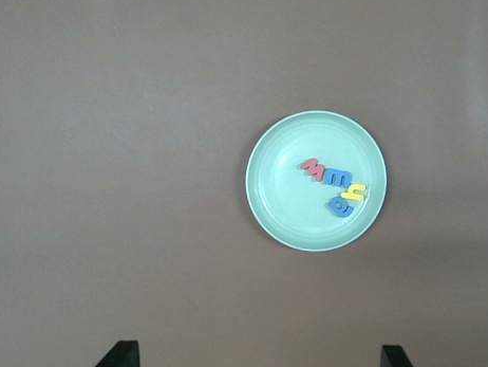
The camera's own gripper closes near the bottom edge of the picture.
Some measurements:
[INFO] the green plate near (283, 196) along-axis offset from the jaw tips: 0.45 m
